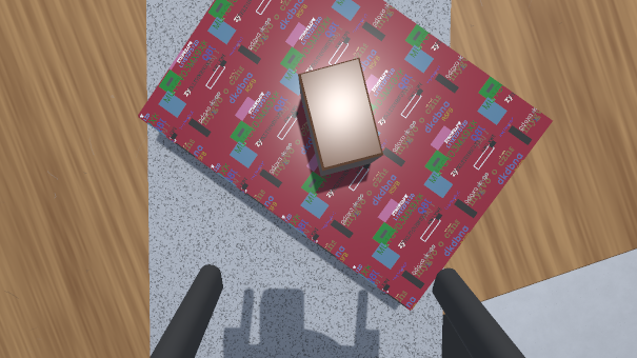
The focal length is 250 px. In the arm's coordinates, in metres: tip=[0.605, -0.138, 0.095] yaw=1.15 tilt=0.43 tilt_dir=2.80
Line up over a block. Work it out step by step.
Block: pixel (340, 117)
Going straight down, the gripper lands at: (321, 243)
Error right in the picture: about 0.008 m
Error up in the picture: about 0.078 m
Picture right, in the arm's axes = (cos(yaw), sin(yaw)) = (cos(1.15), sin(1.15)) = (0.408, 0.913)
Picture up, in the arm's axes = (-sin(yaw), cos(yaw)) = (-0.913, 0.408)
Move = error right * picture right + error up * picture up = 0.008 * (0.408, 0.913) + 0.078 * (-0.913, 0.408) = (-0.068, 0.039) m
Target = tip + move = (0.605, -0.138) + (-0.068, 0.039) = (0.537, -0.099) m
Length of the move = sqrt((-0.068)^2 + 0.039^2) = 0.078 m
Lined up before moving (within 0.02 m)? 0.078 >= 0.02, so no
